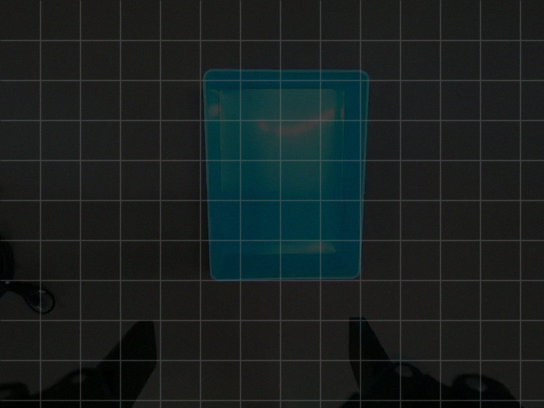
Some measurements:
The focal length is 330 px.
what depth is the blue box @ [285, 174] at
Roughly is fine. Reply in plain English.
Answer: The distance from the camera to the blue box @ [285, 174] is 59 cm.
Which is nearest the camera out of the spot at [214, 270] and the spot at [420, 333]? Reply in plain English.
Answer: Between the spot at [214, 270] and the spot at [420, 333], the lens is nearest to the spot at [214, 270].
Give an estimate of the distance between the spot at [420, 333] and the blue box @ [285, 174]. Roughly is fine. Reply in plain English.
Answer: In the real scene, the spot at [420, 333] and the blue box @ [285, 174] are separated by 42 cm, point to point.
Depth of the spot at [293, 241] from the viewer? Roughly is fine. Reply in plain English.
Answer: Along the camera's viewing axis, the spot at [293, 241] is 62 cm out.
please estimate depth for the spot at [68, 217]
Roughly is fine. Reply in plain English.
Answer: The spot at [68, 217] lies at roughly 60 cm from the camera.
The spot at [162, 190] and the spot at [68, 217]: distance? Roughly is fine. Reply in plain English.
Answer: The actual distance between the spot at [162, 190] and the spot at [68, 217] is close to 18 cm.
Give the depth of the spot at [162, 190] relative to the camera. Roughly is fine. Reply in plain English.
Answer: From the lens, the spot at [162, 190] is about 59 cm away.
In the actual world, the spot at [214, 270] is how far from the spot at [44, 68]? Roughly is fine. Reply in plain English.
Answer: The real-world distance between the spot at [214, 270] and the spot at [44, 68] is approximately 44 cm.
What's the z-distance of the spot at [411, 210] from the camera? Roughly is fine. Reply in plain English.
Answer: The camera sees the spot at [411, 210] at a depth of 61 cm.
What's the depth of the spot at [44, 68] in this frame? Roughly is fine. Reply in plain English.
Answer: The distance between the lens and the spot at [44, 68] is 55 cm.
